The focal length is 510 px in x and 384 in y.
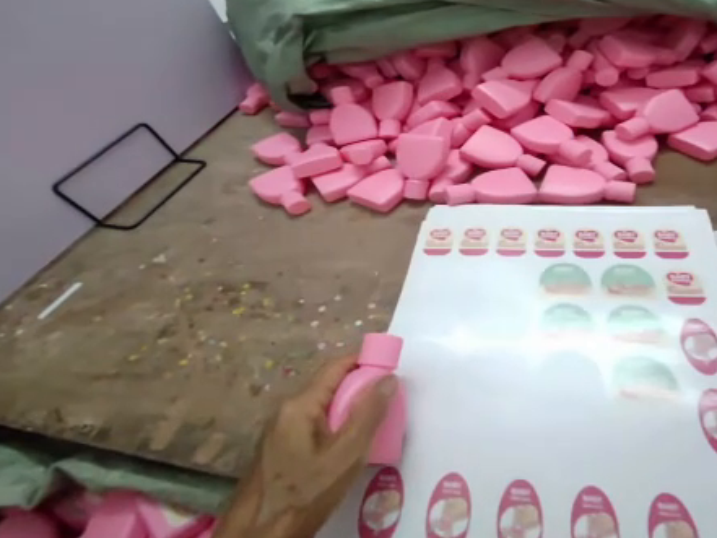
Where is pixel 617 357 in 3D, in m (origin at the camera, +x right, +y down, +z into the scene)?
(0.178, 0.081, 0.348)

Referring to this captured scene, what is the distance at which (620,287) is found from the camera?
381mm

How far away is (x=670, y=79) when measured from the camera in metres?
0.469

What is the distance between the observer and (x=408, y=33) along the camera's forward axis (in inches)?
19.65

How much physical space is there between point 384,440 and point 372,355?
0.065m

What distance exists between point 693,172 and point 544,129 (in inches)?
6.53

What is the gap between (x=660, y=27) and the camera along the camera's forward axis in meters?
0.495

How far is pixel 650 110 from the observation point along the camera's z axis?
0.448 m

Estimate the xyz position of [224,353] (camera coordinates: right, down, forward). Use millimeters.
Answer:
(-107, 87, 488)

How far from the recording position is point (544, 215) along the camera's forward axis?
44.5 cm

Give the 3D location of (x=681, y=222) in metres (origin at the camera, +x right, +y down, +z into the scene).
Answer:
(0.281, -0.048, 0.401)

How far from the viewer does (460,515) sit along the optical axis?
13.06 inches

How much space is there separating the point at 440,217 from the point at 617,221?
165 millimetres

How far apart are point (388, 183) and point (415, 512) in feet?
1.167

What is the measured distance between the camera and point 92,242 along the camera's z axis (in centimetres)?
63.7

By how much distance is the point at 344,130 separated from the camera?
59.2 centimetres
